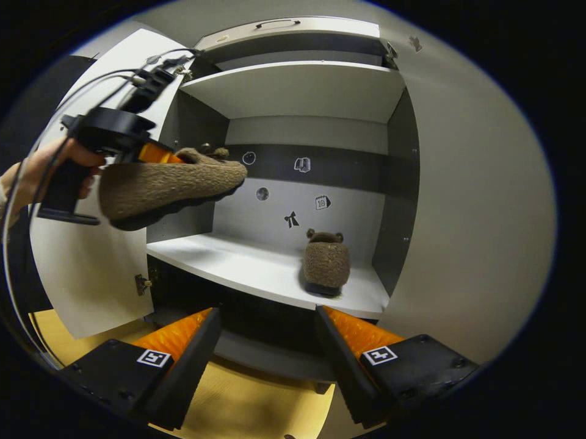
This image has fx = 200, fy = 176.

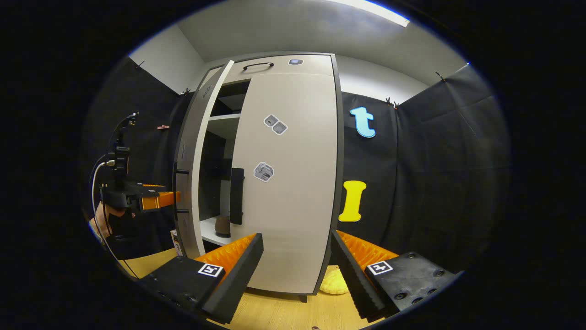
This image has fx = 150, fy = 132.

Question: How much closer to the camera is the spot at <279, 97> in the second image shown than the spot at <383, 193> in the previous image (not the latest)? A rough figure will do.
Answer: 114 millimetres

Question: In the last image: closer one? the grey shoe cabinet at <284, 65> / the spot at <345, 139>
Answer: the grey shoe cabinet at <284, 65>

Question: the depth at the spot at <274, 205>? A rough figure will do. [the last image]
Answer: 331 millimetres

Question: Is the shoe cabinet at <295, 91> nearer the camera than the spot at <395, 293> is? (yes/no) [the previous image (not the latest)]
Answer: no

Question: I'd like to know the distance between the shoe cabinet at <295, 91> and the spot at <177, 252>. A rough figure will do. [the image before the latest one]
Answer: 502 millimetres

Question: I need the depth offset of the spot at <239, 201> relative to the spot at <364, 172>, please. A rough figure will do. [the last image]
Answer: -679 millimetres

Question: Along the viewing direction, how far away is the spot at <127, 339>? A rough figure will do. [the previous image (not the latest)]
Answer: 287 millimetres

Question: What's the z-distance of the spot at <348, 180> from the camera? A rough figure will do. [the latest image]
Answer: 1009 millimetres

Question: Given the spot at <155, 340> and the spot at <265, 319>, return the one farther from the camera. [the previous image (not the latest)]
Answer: the spot at <265, 319>

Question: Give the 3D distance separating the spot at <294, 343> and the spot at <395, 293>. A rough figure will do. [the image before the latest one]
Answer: 281 millimetres

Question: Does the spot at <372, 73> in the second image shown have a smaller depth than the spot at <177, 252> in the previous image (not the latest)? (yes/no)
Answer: no

